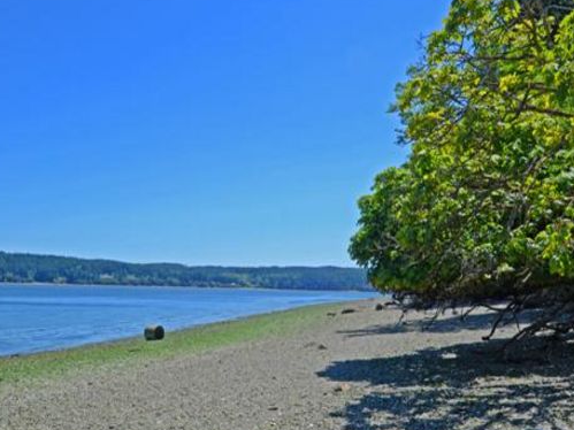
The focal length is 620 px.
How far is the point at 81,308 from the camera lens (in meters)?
69.1

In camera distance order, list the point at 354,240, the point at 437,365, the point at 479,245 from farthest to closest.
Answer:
the point at 354,240 > the point at 437,365 > the point at 479,245

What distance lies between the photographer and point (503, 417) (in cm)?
720

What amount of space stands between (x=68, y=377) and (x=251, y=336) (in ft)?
42.5

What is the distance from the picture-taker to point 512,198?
8.47 m

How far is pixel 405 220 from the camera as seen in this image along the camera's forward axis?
10.0 meters

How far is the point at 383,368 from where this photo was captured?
12597mm

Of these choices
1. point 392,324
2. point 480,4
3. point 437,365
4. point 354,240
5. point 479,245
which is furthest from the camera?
point 392,324

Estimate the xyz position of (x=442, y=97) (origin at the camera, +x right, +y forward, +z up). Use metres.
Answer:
(2.17, 8.62, 1.65)

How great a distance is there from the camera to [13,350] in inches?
1122

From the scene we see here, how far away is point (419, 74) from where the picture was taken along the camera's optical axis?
28.9 feet

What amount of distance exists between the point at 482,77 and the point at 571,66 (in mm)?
2306

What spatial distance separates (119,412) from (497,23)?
27.3 ft

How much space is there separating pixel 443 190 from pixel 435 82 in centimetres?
169

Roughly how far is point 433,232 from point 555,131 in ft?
7.95

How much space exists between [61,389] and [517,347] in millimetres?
10174

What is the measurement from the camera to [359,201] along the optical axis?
20.8 m

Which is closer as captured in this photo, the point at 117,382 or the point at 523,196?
the point at 523,196

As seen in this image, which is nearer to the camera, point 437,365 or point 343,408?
point 343,408

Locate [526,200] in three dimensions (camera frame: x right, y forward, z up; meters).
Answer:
(3.26, 8.33, 0.19)

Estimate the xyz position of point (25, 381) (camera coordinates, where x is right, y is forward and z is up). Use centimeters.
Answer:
(-668, 1587, -426)

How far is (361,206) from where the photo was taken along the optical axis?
20693 millimetres

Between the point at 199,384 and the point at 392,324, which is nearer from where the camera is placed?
the point at 199,384
